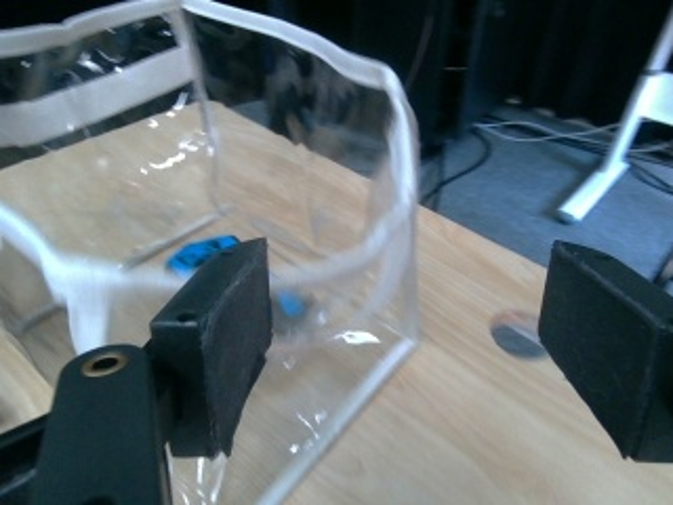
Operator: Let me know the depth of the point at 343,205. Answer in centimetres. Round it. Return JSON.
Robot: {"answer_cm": 48}
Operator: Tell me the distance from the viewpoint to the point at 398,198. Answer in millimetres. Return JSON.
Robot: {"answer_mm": 210}
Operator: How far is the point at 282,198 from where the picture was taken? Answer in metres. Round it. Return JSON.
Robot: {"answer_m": 0.49}
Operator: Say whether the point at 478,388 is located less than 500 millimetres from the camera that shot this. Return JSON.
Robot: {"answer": true}
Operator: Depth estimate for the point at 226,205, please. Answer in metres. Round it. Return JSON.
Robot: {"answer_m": 0.48}
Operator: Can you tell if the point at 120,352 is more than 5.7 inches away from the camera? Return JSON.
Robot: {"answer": false}
